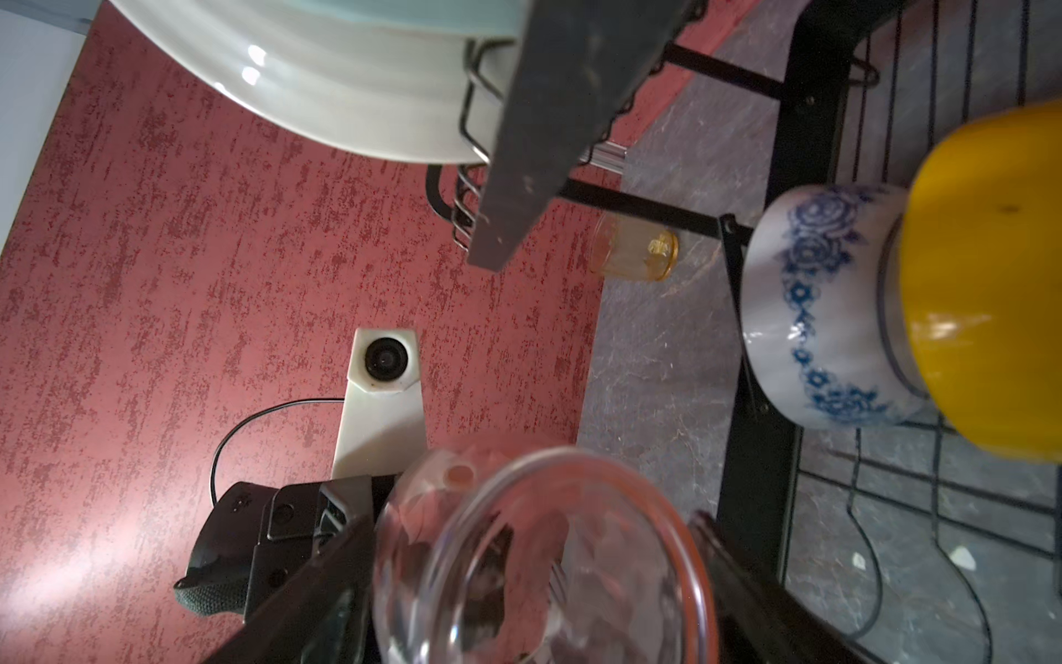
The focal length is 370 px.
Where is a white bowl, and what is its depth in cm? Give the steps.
Position in the image: (824, 335)
Endpoints: (816, 185), (841, 426)
Size in the image = √((841 - 816)² + (426 - 185)²) = 242 px
Physical size ≈ 10.2 cm
Distance = focal length · physical size / size in the image = 370 · 10.2 / 242 = 15.6 cm
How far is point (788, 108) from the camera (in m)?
0.248
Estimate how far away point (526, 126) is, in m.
0.068
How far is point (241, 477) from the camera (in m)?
0.600
